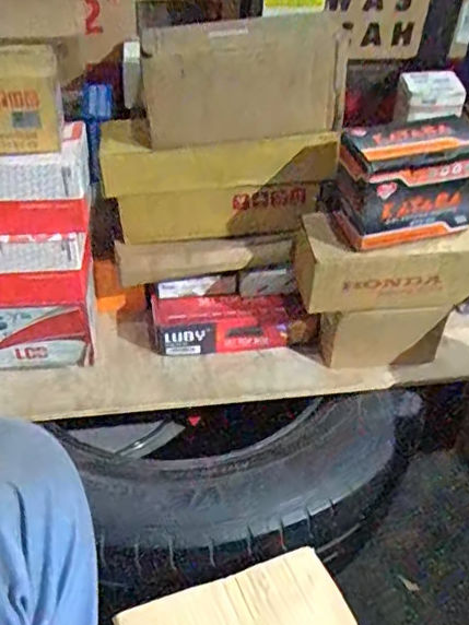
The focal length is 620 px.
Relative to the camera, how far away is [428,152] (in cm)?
57.3

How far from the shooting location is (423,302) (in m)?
0.667

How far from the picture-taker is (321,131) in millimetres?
652

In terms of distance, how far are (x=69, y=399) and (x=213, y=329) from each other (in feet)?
0.584

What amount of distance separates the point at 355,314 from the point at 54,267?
1.034 ft

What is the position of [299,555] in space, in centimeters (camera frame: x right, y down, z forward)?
(5.8, 21.9, 54.6)

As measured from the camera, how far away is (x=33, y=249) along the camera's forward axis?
23.62 inches

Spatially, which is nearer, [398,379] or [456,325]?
[398,379]

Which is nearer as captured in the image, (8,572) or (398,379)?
(8,572)

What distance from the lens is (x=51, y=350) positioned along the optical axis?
0.679 meters

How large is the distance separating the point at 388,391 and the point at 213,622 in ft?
1.074

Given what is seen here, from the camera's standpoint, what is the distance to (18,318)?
0.646 m

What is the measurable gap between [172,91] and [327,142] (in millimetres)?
167

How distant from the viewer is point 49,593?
1.208 ft

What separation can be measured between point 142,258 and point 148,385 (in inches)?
5.55

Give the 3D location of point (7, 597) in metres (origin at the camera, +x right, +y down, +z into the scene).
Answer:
(-0.132, 0.166, 0.345)

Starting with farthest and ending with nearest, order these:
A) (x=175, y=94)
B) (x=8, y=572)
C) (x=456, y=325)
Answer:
(x=456, y=325) > (x=175, y=94) > (x=8, y=572)

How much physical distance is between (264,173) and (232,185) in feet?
0.116

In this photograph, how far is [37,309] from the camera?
64.4 centimetres

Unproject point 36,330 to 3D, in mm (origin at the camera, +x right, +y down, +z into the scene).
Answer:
(-213, 20, 660)

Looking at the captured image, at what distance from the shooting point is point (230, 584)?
519 millimetres

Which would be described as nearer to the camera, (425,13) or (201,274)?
(201,274)

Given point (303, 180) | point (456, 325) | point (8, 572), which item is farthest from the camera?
point (456, 325)
